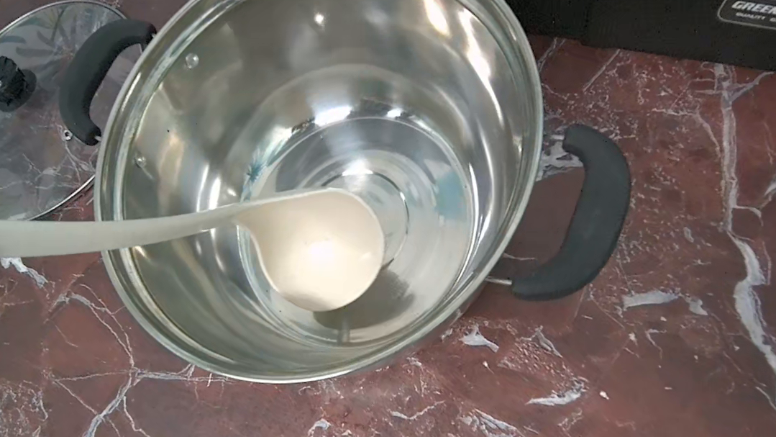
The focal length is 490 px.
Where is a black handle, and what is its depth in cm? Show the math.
Pixel: (577, 263)
Edges: (551, 299), (608, 139)
Size in pixels = √((608 − 551)² + (299 − 139)²) = 170 px
Real size ≈ 7.5 cm
Depth = focal length × real size / size in pixels = 490 × 7.5 / 170 = 21.6 cm
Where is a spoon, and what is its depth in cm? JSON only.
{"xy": [313, 230], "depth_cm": 31.2}
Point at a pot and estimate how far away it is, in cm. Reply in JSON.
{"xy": [347, 68], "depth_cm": 35.6}
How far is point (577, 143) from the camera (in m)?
0.232
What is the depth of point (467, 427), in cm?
32.2
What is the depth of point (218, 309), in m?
0.319
